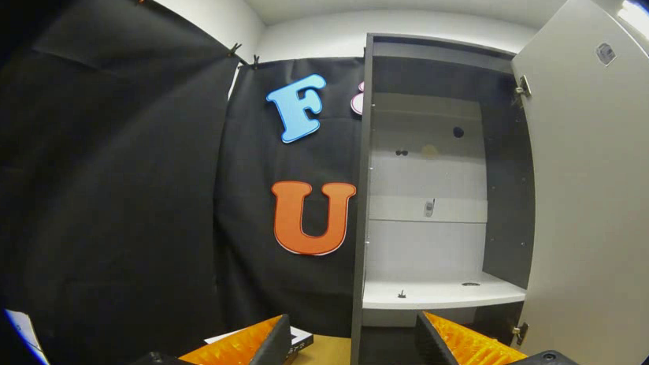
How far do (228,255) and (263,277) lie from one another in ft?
0.562

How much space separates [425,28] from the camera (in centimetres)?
122.6

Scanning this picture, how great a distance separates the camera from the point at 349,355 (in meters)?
0.596

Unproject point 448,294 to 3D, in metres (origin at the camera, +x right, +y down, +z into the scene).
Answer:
(0.230, 0.239, 0.390)

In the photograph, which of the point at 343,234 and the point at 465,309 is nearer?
the point at 465,309

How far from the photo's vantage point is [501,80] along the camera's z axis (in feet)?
1.557

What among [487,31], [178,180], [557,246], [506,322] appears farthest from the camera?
[487,31]

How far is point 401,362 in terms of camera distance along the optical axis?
0.389 m

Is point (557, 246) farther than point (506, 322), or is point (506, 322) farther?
point (506, 322)

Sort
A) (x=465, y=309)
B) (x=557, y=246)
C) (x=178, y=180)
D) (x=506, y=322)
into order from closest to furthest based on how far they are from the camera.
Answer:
(x=557, y=246) → (x=506, y=322) → (x=465, y=309) → (x=178, y=180)

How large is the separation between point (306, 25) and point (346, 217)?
1521mm

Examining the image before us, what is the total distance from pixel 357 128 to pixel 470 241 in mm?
628

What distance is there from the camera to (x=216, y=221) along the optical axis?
89.8 centimetres

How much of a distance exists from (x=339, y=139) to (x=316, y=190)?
0.242 m

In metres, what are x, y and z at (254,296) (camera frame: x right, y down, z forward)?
(-0.281, 0.479, 0.843)

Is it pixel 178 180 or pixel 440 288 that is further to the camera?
pixel 178 180

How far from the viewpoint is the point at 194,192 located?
2.776 ft

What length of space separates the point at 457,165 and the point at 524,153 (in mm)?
236

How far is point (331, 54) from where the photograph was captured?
126.7cm

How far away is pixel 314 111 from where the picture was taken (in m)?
1.014

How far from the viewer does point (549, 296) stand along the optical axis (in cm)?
25.1

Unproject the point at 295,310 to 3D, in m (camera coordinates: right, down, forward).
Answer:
(-0.118, 0.508, 0.788)

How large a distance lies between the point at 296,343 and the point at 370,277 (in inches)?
10.89
